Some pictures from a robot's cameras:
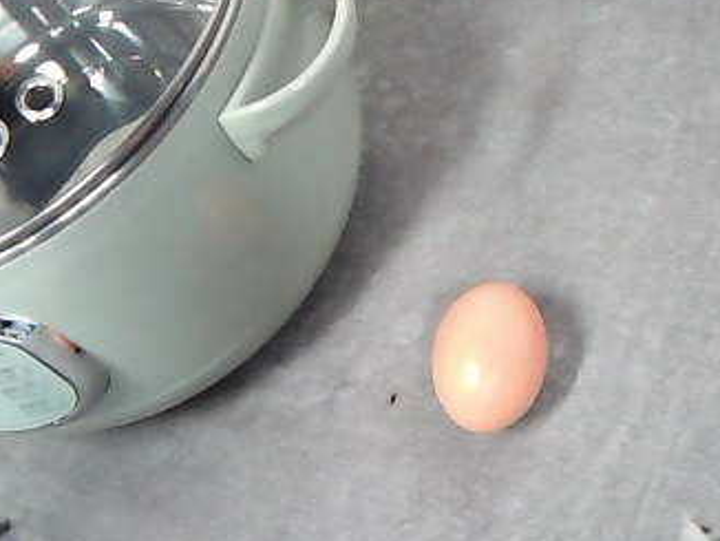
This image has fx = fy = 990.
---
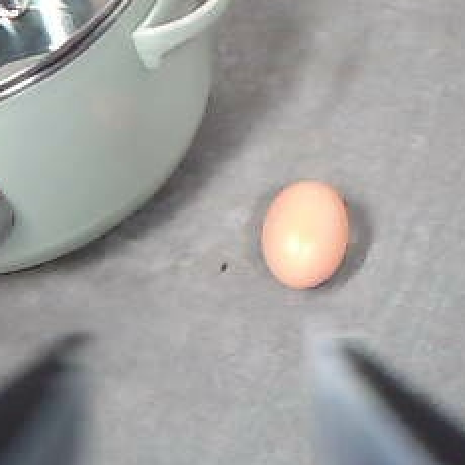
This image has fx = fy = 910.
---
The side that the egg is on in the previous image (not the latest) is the right.
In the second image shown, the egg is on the right.
